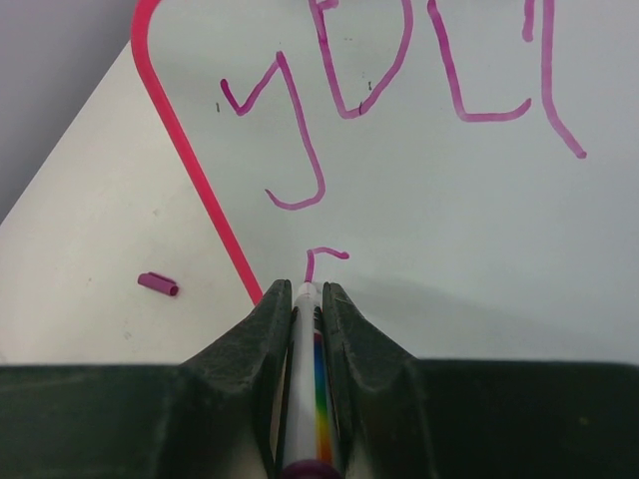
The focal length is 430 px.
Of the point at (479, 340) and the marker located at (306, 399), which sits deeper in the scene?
The point at (479, 340)
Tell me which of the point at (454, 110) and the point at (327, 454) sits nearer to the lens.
The point at (327, 454)
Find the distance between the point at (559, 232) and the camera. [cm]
14.4 centimetres
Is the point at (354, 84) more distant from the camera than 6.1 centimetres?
Yes
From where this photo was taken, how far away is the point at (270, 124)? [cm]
15.3 centimetres
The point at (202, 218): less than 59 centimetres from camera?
Yes
